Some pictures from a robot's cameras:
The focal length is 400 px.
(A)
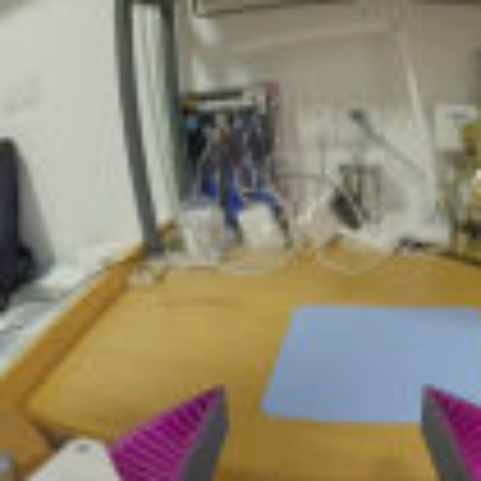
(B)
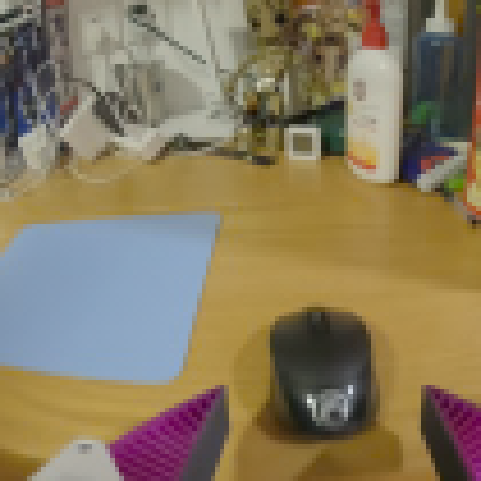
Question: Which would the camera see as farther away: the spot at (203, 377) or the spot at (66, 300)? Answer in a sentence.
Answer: Measured from the camera, the farther of the spot at (203, 377) and the spot at (66, 300) is the spot at (66, 300).

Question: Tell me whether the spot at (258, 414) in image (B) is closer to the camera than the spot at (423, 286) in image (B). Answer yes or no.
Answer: yes

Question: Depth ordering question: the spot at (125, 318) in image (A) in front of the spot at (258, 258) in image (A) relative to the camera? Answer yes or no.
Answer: yes

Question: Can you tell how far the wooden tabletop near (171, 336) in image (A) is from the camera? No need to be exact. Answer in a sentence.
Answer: From where the picture was taken, the wooden tabletop near (171, 336) in image (A) is about 558 millimetres away.

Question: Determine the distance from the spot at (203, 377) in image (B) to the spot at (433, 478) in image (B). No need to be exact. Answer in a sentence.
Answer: Taking depth into account, the spot at (203, 377) in image (B) and the spot at (433, 478) in image (B) are 151 millimetres apart.

